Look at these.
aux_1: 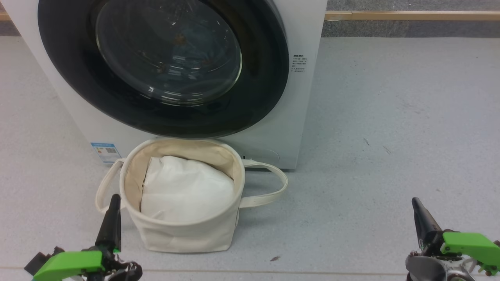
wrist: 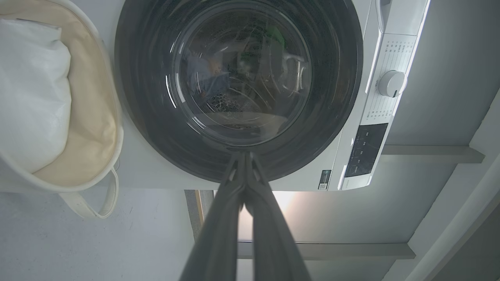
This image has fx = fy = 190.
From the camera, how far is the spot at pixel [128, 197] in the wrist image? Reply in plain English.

I'd estimate 79.7 centimetres.

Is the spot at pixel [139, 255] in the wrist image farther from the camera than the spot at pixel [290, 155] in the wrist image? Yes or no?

yes

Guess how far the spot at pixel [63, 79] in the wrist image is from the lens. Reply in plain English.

Estimated at 39.1 centimetres.

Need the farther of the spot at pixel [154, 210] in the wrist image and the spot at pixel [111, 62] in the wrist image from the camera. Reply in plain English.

The spot at pixel [154, 210] in the wrist image is deeper.

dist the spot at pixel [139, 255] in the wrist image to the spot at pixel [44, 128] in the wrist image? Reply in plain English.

Around 78.2 centimetres, point to point.

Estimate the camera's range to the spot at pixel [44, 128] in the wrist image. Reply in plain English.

Its depth is about 36.5 centimetres.

